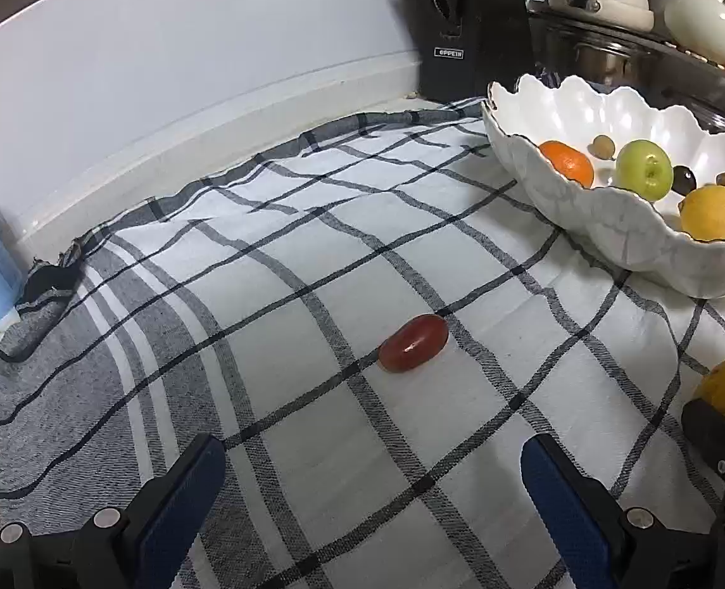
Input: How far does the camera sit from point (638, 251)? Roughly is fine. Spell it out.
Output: sixteen centimetres
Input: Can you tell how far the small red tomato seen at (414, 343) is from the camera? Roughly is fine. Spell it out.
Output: sixteen centimetres
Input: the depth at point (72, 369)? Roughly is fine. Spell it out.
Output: nineteen centimetres
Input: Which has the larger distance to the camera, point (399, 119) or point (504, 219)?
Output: point (399, 119)
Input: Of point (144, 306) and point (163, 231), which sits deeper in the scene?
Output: point (163, 231)
